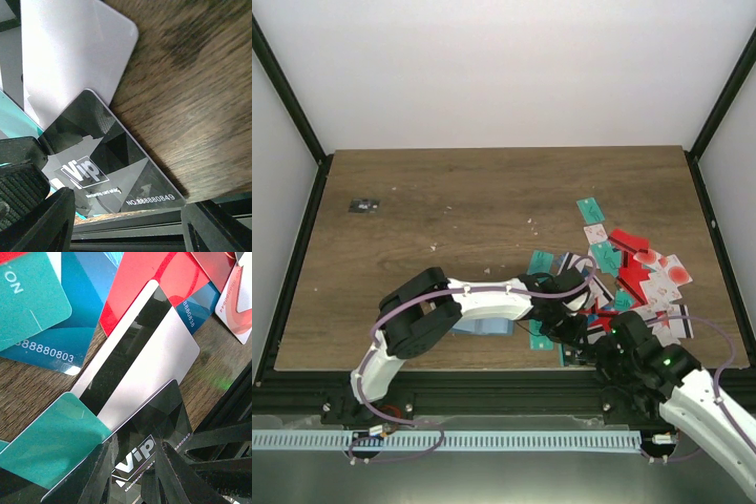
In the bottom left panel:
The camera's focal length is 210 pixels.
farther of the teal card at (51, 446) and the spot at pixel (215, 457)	spot at pixel (215, 457)
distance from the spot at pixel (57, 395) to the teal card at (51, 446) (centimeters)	2.1
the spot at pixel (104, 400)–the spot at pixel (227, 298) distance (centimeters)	9.5
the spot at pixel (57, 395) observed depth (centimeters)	7.8
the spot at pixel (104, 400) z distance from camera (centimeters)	9.0
